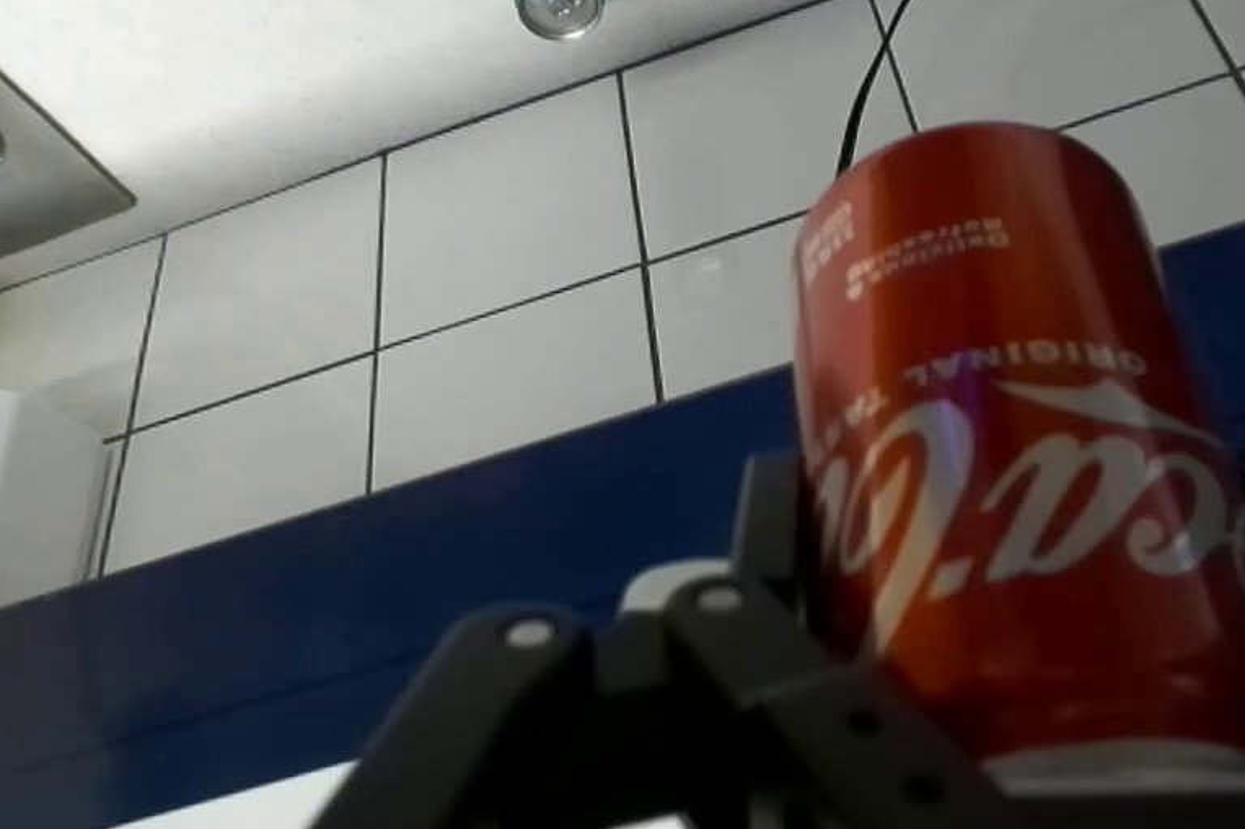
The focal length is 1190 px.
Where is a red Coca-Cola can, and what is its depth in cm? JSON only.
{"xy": [1051, 583], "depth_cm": 12.5}
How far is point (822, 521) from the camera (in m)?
0.15
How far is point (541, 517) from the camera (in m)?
0.30
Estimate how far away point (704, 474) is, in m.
0.29
